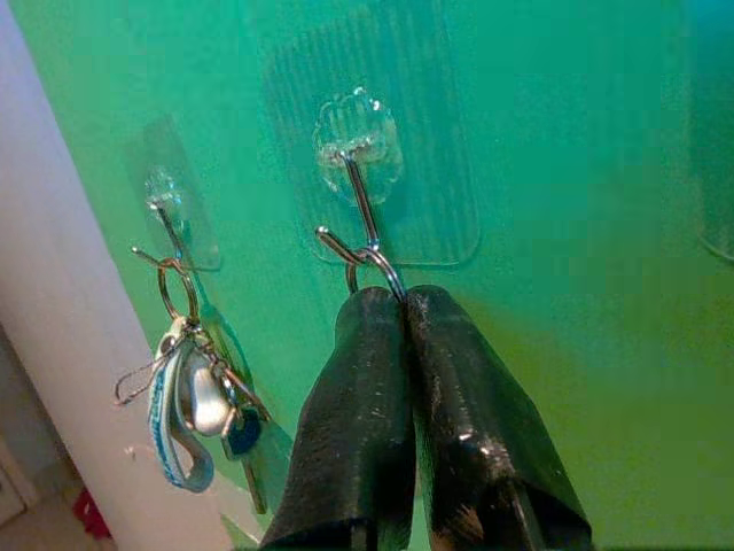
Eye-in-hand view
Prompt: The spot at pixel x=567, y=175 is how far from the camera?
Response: Somewhere near 7.7 centimeters.

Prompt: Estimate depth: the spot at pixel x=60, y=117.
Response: I'd say 20.2 centimeters.

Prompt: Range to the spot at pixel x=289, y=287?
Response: Depth: 13.4 centimeters.

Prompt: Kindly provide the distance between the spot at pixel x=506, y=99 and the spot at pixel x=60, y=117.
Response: ~20.4 centimeters

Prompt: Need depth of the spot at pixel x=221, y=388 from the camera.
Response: About 17.0 centimeters.

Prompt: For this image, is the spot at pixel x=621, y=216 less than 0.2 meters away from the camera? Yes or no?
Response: yes

